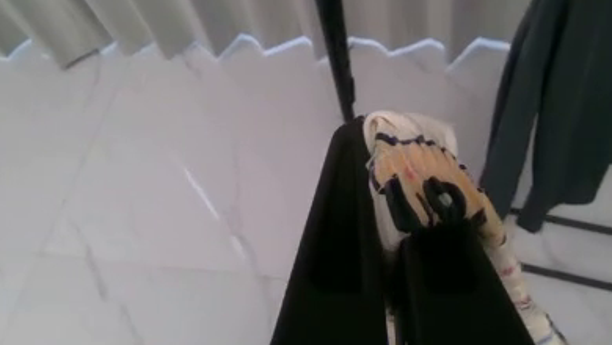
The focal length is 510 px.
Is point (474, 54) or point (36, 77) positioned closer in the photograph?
point (474, 54)

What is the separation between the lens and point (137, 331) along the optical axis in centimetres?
130.0

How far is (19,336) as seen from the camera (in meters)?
1.352

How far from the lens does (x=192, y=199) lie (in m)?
1.463

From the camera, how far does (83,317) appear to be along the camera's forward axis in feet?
4.405

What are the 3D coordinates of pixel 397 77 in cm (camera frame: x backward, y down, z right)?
(-156.2, -29.6, 28.8)

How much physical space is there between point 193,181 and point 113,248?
28.1cm

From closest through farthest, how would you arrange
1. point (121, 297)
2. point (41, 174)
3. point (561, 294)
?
point (561, 294), point (121, 297), point (41, 174)

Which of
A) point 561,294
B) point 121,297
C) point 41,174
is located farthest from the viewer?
point 41,174

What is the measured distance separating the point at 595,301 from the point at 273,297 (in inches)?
29.49

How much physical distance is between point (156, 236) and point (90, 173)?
0.328 metres

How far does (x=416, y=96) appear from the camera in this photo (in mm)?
1520

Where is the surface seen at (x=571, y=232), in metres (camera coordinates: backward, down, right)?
(-1.222, 0.148, 0.653)

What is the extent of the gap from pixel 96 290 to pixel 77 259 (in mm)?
118

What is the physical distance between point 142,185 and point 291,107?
1.629 ft

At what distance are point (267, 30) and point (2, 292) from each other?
1.068 m

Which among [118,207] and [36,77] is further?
[36,77]

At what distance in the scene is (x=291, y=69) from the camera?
1.631m

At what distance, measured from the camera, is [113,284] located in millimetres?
1374

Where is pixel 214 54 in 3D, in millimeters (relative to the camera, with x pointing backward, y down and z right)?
(-1703, -398, -304)

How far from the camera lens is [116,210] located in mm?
1486

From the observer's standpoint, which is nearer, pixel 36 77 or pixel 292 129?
pixel 292 129

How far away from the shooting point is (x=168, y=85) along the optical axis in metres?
1.689
